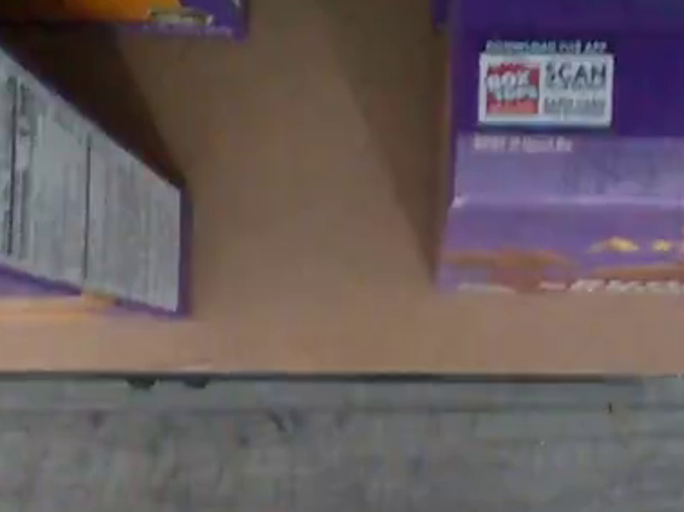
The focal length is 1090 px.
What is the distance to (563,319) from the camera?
400 mm

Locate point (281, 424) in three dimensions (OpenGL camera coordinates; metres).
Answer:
(-0.026, -0.072, -0.471)

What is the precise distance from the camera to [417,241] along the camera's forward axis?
40.6 cm

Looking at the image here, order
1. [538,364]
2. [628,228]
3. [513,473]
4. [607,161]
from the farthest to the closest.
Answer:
[513,473] > [538,364] > [628,228] > [607,161]

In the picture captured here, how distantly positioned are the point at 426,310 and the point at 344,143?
0.069 m

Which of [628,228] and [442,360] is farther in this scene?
[442,360]

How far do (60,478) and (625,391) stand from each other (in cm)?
24.5

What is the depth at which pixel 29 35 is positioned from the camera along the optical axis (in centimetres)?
42.0

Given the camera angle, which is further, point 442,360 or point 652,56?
point 442,360

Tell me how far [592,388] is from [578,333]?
0.073 meters

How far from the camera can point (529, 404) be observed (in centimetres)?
46.4

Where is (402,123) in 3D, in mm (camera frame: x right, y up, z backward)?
(23, 49, -410)

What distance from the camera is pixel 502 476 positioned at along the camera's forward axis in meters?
0.462

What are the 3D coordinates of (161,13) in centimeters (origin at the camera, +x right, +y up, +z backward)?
(-6.1, 8.3, -39.4)

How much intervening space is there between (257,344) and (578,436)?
0.496 ft

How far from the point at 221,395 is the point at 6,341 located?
0.098 meters

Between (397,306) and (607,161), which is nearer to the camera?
(607,161)

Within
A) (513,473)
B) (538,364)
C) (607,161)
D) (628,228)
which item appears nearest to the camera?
(607,161)

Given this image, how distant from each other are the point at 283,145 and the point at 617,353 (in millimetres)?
146

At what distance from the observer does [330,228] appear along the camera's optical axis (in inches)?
16.08

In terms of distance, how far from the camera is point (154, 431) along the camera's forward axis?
0.473 meters

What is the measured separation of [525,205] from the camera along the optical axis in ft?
0.675

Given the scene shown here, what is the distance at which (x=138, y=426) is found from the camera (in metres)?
0.474
